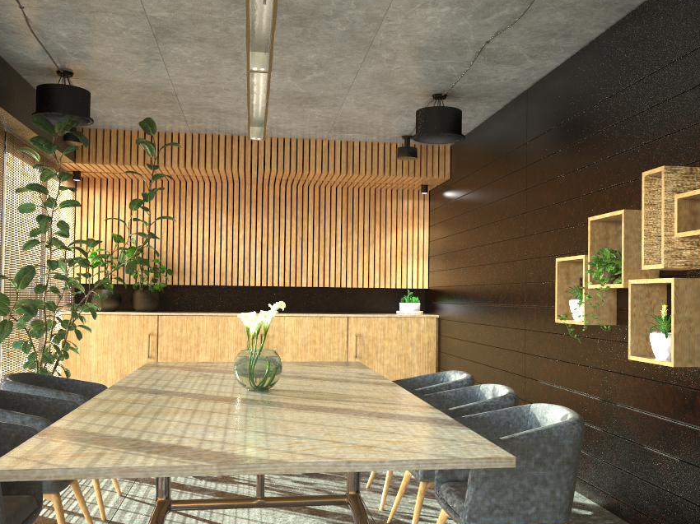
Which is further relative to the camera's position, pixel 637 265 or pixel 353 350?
pixel 353 350

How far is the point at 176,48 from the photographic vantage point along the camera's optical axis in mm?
5985

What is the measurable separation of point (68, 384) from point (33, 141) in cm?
253

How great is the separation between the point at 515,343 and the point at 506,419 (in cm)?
312

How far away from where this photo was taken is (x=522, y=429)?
3.98 metres

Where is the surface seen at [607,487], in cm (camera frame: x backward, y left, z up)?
(-513, -184, -161)

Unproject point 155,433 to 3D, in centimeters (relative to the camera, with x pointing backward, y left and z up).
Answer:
(-303, 80, -71)

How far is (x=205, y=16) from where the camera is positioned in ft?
17.4

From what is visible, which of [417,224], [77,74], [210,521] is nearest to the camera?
[210,521]

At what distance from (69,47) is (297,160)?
11.9 feet

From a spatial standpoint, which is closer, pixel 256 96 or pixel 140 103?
pixel 256 96

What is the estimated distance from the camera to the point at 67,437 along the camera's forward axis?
2946 millimetres

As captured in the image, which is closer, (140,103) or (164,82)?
(164,82)

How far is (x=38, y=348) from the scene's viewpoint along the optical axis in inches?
327

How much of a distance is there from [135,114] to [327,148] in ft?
7.74

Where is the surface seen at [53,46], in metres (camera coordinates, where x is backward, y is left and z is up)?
(-6.02, 2.39, 1.74)

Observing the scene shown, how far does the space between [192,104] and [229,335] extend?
10.5ft

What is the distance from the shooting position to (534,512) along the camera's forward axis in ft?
11.2

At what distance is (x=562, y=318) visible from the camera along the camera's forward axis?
482 centimetres

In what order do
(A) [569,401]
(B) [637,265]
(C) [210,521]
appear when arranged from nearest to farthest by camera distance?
(B) [637,265] → (C) [210,521] → (A) [569,401]

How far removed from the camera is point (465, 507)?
11.1ft

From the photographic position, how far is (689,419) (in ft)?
13.7

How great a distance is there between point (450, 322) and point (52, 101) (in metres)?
5.28
